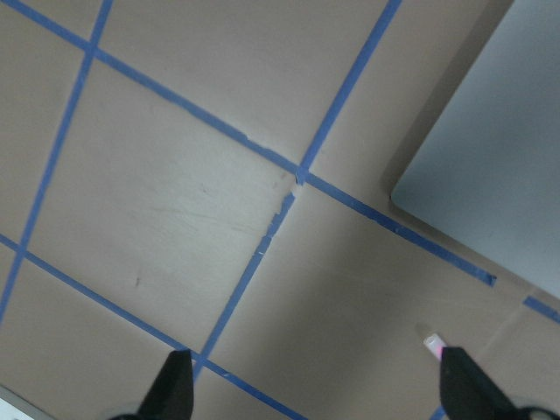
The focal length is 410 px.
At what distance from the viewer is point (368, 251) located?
0.395m

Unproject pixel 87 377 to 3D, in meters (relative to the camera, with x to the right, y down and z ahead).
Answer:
(-0.234, 0.200, 0.488)

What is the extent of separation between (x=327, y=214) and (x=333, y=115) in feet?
0.308

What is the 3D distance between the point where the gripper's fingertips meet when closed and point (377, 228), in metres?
0.245

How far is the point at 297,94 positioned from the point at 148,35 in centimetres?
15.6

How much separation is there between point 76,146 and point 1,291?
0.212 meters

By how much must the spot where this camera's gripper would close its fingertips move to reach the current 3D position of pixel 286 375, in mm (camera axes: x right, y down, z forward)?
(-8, 121, 280)

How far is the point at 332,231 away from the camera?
0.397m

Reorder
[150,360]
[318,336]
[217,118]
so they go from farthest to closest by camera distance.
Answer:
[150,360], [318,336], [217,118]

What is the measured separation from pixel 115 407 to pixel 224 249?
25.3cm

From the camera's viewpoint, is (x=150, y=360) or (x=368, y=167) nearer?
(x=368, y=167)

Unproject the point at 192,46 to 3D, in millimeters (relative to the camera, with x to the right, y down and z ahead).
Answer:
(-85, -156, 384)

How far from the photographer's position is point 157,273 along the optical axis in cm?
44.3

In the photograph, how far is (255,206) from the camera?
1.334 ft

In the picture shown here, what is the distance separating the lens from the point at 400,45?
1.154 feet

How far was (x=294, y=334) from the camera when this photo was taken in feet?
1.405

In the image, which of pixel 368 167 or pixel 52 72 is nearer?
pixel 368 167

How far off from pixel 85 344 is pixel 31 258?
11.8cm

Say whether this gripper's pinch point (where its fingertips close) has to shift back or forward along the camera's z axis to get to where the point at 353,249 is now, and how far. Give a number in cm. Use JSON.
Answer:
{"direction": "forward", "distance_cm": 23.7}

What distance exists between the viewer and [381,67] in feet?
1.176

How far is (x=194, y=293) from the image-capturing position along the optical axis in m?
0.440

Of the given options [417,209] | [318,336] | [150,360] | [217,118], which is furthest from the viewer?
[150,360]

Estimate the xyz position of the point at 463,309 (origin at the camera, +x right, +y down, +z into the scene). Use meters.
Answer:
(0.174, 0.094, 0.390)

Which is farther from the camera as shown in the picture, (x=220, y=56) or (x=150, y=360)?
(x=150, y=360)

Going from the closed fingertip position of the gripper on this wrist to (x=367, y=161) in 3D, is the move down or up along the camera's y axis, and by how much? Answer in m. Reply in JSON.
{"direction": "up", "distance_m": 0.104}

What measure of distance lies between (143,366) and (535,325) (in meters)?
0.415

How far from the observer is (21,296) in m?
0.482
